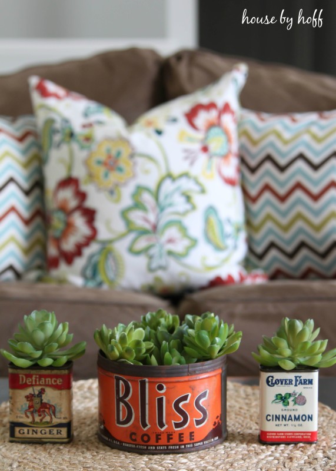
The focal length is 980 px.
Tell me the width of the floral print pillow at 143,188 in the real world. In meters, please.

0.50 m wide.

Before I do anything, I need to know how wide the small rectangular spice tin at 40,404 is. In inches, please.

Just about 3 in.

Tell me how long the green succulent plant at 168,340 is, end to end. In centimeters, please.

Probably 15 cm.

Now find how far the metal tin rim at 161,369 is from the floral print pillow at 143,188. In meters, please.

Looks like 0.89 m.

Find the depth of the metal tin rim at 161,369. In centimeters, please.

100 cm from the camera.

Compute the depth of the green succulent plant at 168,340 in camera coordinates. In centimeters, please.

Looks like 105 cm.

